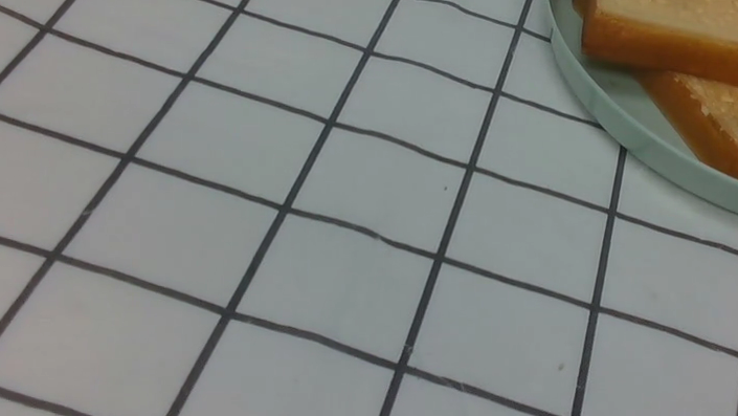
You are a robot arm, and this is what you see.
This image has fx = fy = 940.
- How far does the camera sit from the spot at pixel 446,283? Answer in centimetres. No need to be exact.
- Seen from the camera, the spot at pixel 446,283 lies at a depth of 26 centimetres.
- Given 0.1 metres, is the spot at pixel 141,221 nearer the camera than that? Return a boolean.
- False
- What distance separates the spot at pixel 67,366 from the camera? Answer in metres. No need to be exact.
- The spot at pixel 67,366 has a depth from the camera of 0.23 metres.
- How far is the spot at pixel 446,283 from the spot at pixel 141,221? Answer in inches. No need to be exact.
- The spot at pixel 446,283 and the spot at pixel 141,221 sit about 3 inches from each other.
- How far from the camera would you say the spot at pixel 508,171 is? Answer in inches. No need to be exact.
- Seen from the camera, the spot at pixel 508,171 lies at a depth of 12 inches.
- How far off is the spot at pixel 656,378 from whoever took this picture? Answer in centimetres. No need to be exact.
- The range from the camera to the spot at pixel 656,378 is 25 centimetres.
